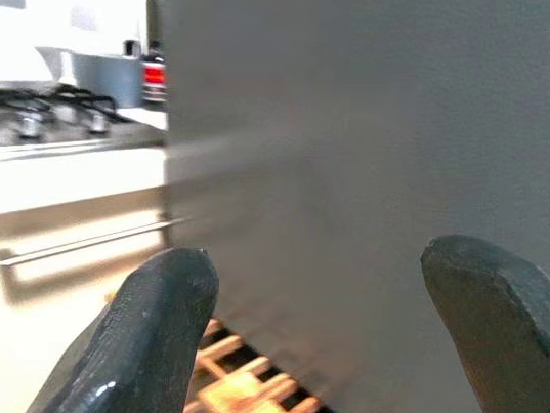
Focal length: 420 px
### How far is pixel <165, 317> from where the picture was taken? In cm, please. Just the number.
6.8

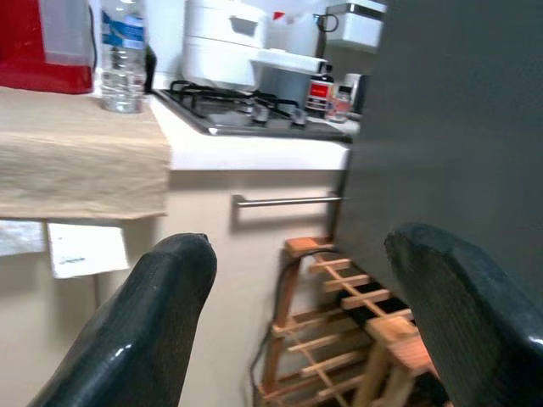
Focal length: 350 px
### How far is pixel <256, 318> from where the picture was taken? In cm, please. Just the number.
65.3

